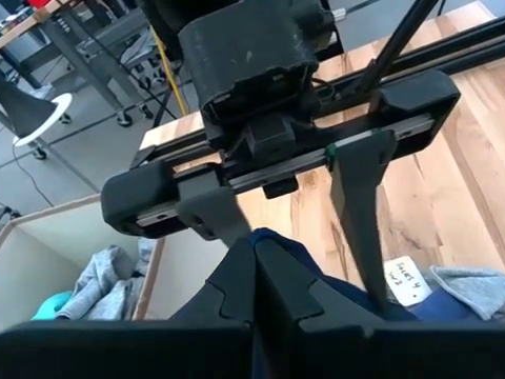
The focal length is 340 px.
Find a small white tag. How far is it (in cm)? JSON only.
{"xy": [407, 284], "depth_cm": 35.5}
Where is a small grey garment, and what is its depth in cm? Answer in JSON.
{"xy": [503, 298], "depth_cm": 29.0}
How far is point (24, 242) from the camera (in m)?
0.494
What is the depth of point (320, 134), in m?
0.178
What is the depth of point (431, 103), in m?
0.155
